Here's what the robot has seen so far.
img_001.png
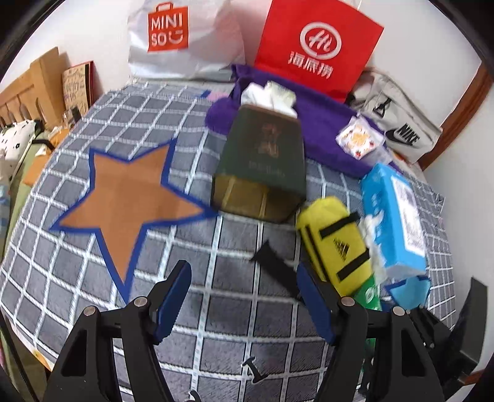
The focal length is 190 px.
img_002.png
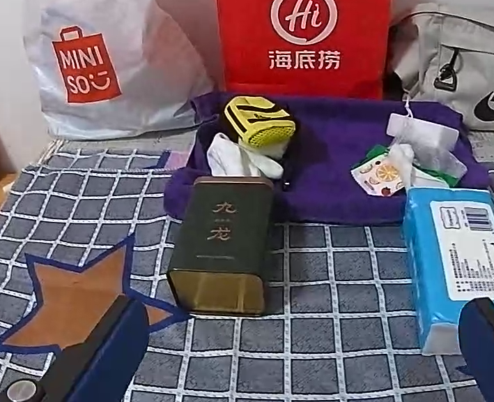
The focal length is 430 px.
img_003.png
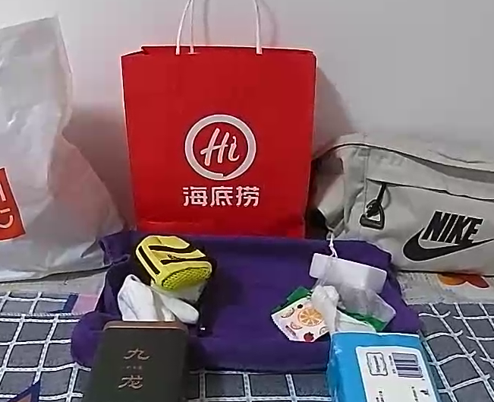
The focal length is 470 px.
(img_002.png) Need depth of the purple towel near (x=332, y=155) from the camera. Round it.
53 centimeters
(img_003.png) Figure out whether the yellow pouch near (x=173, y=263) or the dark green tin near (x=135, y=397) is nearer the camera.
the dark green tin
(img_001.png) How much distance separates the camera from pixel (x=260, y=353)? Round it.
14 centimeters
